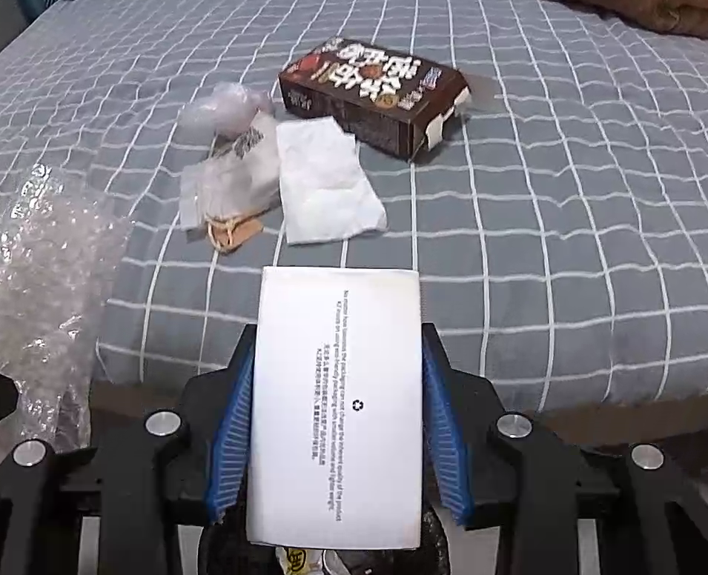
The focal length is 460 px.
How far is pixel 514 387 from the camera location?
0.296 m

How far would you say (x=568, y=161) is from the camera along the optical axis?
0.366 metres

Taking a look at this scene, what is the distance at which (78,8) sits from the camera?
0.805 metres

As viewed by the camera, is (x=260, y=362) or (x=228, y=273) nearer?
(x=260, y=362)

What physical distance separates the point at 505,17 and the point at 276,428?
65.6cm

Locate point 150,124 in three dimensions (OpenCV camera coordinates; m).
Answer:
(-0.230, -0.178, 0.453)

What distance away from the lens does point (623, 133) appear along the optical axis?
384 mm

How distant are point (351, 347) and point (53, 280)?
0.153 m

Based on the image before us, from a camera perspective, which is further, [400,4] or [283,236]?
[400,4]

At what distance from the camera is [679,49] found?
468mm

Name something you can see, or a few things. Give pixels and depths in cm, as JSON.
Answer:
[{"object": "white box", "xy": [336, 402], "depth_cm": 9.9}]

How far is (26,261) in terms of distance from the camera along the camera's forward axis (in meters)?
0.167

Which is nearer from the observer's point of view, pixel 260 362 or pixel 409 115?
pixel 260 362

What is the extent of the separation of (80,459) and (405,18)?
651mm

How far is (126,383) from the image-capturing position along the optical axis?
33.1 cm

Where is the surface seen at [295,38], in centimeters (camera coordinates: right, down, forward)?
(-7.8, -33.2, 54.4)

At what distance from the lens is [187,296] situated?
1.067ft

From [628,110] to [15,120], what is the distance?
819mm
